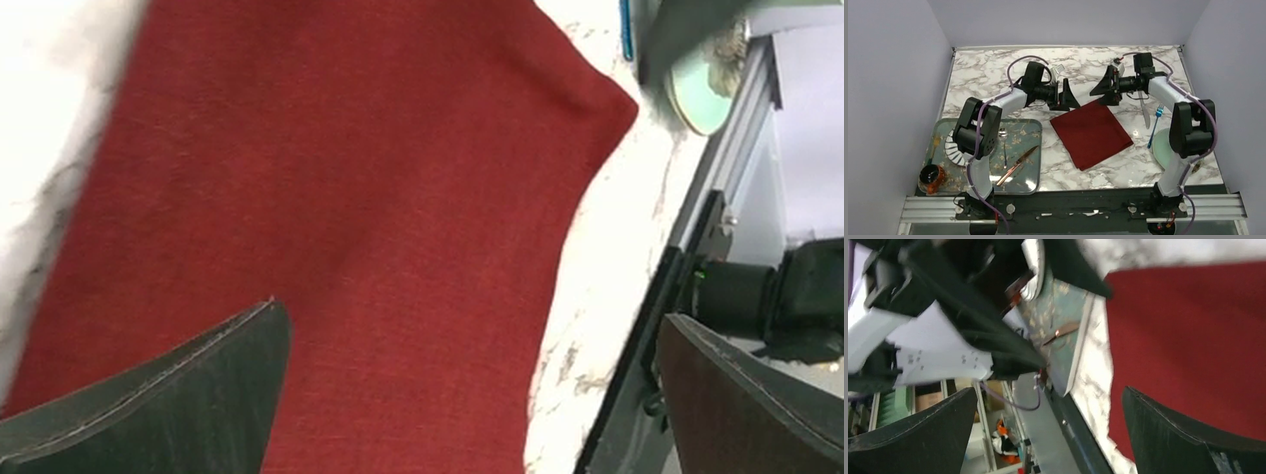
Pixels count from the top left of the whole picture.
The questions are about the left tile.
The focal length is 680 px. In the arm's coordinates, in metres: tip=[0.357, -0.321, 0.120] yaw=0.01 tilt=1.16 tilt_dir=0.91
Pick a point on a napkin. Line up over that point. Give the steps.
Napkin: pixel (337, 203)
Going straight down, the gripper lands at: (216, 293)
Gap right in the image ≈ 0.048 m
Gap up in the image ≈ 0.027 m
Image right, in the arm's axes = (cos(yaw), sin(yaw)) = (cos(0.01), sin(0.01)) = (1.000, 0.010)
Image up, in the arm's axes = (-sin(yaw), cos(yaw)) = (-0.010, 1.000)
Move = gap right · image right + gap up · image up = 0.048 · (1.000, 0.010) + 0.027 · (-0.010, 1.000) = (0.048, 0.027) m
Goal = tip + move = (0.357, -0.321) + (0.048, 0.027) = (0.405, -0.294) m
Length of the move = √(0.048² + 0.027²) = 0.055 m
Lined up to begin with (within 0.02 m)? 0.055 ≥ 0.02, so no
